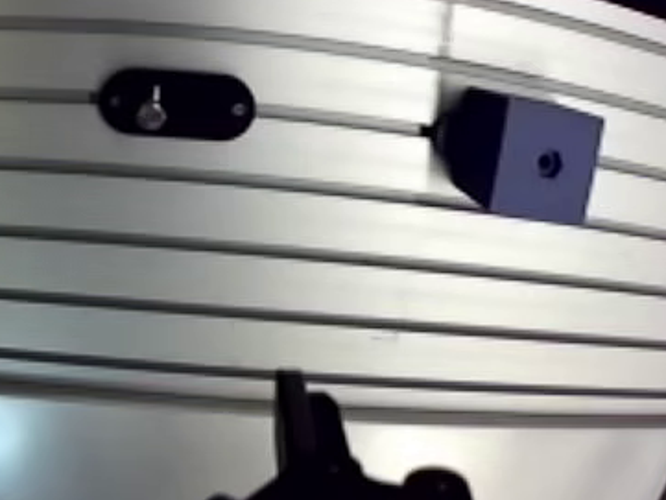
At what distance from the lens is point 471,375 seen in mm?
571

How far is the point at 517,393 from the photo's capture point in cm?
58.9

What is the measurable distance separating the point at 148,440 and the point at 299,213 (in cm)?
21.3

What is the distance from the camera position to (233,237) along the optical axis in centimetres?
50.1

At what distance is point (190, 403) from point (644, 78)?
1.453 ft

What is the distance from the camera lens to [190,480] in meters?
0.541

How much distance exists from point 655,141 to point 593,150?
126 millimetres

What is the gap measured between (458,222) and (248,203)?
0.517ft

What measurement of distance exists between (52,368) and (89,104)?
0.674 feet

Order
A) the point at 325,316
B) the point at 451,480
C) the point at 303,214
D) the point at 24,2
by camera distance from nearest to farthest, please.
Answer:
the point at 451,480 → the point at 24,2 → the point at 303,214 → the point at 325,316

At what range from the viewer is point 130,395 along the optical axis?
521 mm

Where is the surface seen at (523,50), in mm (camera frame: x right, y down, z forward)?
(142, -146, 493)

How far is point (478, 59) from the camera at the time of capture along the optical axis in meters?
0.489

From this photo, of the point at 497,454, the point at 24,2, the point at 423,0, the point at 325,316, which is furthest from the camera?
the point at 497,454

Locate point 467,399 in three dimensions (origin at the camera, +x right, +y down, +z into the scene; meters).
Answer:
(0.115, 0.124, 0.581)

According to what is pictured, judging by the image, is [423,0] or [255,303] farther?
[255,303]

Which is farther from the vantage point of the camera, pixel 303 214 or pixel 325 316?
pixel 325 316

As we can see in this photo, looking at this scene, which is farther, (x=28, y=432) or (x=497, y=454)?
(x=497, y=454)

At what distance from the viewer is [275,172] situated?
492mm

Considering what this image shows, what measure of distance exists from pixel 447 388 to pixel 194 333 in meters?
0.213

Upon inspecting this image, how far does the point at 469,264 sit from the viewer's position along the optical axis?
540mm

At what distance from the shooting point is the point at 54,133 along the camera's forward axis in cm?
45.6

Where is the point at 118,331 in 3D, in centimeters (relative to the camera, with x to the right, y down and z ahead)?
(-15.9, 6.0, 50.8)
